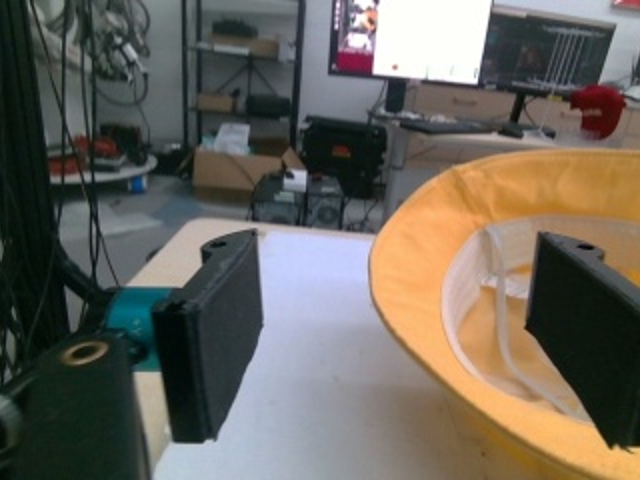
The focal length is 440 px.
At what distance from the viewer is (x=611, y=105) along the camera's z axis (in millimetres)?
1496

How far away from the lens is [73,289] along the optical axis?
1124 mm

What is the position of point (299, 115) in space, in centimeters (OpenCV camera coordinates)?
(-14.3, -89.0, 311.3)

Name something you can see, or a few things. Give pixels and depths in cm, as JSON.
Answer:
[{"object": "yellow hat", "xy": [549, 201], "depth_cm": 26.1}]

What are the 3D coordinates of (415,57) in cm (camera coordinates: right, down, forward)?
(37.2, -71.3, 166.3)

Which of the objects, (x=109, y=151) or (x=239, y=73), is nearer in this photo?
(x=109, y=151)

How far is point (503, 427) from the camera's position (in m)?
0.135

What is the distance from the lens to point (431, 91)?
2.497m

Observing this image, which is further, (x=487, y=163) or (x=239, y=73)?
(x=239, y=73)

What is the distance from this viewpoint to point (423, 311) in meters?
0.209

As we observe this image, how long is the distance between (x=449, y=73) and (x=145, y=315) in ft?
6.038

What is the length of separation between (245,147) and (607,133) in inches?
73.03

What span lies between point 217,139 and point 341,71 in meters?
1.154

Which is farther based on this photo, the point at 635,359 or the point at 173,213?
the point at 173,213

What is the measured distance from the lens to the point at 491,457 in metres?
0.201

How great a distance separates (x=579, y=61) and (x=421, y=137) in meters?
0.874

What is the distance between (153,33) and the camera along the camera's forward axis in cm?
294.6

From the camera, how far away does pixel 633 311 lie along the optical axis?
6.8 cm
